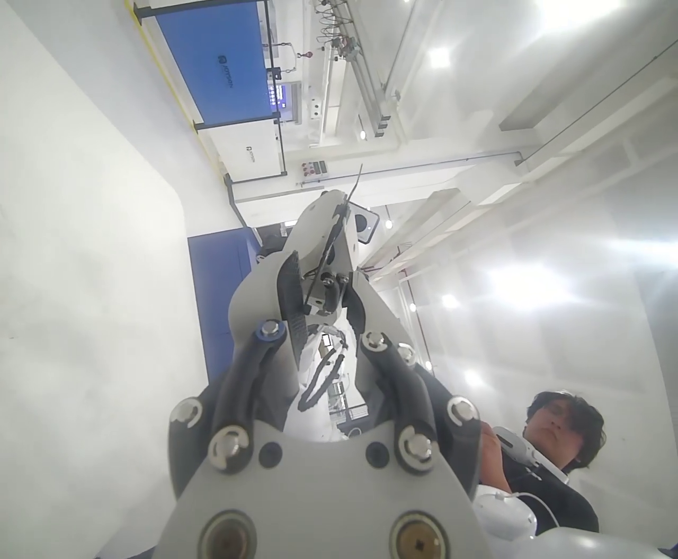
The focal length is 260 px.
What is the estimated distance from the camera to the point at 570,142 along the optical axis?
4122 mm

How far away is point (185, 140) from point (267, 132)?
1.33 meters

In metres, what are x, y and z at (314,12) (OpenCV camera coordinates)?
(-0.272, -4.726, 4.162)

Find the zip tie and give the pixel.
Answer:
(332, 244)

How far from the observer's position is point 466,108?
4.64m

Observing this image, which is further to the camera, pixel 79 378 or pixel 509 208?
pixel 509 208

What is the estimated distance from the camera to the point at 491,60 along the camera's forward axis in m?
3.81

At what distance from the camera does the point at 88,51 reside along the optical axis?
127.6 cm

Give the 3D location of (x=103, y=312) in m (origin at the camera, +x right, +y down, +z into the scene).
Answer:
(-0.304, 0.043, 0.325)

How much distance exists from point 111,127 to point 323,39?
19.258 feet

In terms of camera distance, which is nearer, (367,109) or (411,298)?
(367,109)

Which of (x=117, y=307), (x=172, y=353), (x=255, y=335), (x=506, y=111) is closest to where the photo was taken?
(x=255, y=335)

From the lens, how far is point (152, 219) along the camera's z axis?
502 millimetres

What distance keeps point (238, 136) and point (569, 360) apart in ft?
22.86

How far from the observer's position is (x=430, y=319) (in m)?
7.95

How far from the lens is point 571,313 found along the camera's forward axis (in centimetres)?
449.2

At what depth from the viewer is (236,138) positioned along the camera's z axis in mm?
3662

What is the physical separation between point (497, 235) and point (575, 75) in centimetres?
321.6
